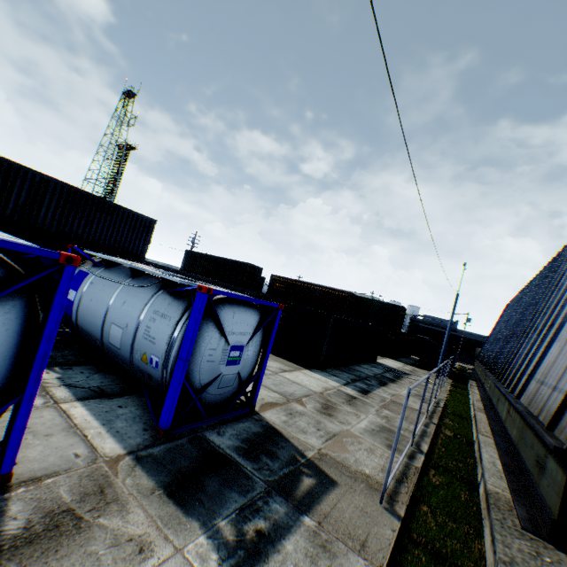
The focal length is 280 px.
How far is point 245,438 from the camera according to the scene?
20.7ft

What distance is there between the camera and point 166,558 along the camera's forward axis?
3.24 meters

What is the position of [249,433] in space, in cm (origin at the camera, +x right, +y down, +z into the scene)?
(-79, 346, 653)

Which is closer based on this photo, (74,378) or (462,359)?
(74,378)

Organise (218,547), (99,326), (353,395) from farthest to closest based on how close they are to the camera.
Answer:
(353,395) > (99,326) > (218,547)

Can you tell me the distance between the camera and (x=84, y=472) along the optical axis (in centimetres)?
412

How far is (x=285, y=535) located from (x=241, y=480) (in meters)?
1.17

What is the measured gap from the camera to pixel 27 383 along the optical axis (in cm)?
361

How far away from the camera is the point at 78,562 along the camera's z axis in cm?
296

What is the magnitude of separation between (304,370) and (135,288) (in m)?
9.33

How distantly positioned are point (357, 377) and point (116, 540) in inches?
559

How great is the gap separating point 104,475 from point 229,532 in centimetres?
202

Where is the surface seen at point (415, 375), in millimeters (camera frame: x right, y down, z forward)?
(10601, 7389, 22844)

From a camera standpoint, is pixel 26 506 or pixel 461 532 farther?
pixel 461 532

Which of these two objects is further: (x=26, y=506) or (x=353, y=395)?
(x=353, y=395)

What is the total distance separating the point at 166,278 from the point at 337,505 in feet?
19.2

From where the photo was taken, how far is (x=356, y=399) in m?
11.7

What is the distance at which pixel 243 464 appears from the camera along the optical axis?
5332 millimetres

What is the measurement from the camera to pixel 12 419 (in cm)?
364

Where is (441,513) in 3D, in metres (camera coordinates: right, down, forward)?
(3.15, 4.58, 5.64)

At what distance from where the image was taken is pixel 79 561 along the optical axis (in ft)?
9.74

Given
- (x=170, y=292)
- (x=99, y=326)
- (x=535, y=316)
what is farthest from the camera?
(x=535, y=316)

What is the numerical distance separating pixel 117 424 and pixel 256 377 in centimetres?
346
